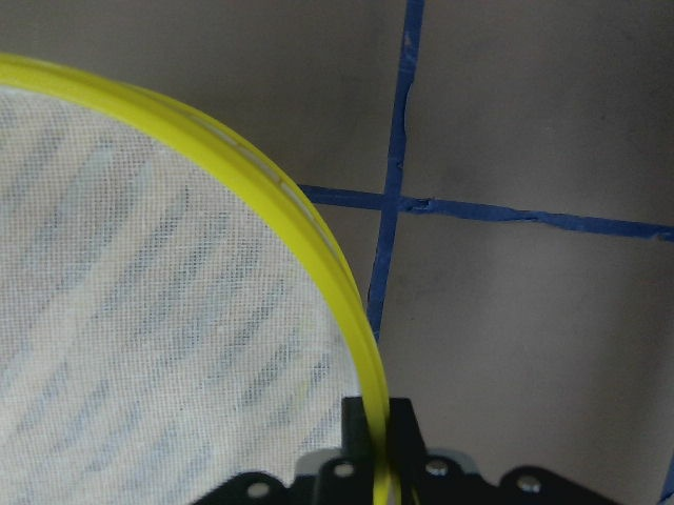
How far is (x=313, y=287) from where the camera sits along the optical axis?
15.5cm

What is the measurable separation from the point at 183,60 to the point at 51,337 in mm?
166

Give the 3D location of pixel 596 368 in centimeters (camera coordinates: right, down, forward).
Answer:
(17.0, 8.1, 32.7)

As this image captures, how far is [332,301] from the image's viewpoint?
0.404ft

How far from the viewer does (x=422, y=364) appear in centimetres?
31.5

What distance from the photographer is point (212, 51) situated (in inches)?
10.43

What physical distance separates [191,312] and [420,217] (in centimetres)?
16.8

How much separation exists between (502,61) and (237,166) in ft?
0.728

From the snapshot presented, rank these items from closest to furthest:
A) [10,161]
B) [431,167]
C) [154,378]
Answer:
[10,161], [154,378], [431,167]

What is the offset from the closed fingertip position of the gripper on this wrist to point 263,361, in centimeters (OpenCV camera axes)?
(-3.8, -2.2, 0.6)

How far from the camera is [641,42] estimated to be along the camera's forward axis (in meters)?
0.283

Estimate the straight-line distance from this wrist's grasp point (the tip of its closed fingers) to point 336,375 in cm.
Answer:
2.3

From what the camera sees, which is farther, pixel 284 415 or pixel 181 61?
pixel 181 61

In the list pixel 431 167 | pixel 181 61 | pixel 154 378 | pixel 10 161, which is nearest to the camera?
pixel 10 161

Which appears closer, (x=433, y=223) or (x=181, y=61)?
(x=181, y=61)

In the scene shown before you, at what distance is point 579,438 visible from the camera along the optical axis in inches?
13.27

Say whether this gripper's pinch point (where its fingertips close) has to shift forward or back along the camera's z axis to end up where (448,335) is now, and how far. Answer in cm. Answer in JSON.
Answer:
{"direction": "forward", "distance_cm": 15.3}

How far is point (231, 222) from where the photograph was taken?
153 millimetres

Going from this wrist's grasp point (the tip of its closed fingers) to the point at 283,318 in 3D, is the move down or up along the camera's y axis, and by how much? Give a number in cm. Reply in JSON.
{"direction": "up", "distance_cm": 3.7}

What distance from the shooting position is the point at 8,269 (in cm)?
15.8

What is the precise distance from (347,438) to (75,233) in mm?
107

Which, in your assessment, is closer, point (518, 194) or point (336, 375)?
point (336, 375)

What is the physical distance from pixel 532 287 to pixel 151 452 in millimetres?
238

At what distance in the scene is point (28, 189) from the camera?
0.492 ft

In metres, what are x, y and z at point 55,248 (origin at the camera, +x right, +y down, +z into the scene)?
(-0.093, 0.000, 0.158)

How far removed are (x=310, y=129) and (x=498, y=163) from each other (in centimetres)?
11.4

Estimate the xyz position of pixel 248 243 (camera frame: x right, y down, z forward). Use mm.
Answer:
(-30, -2, 155)
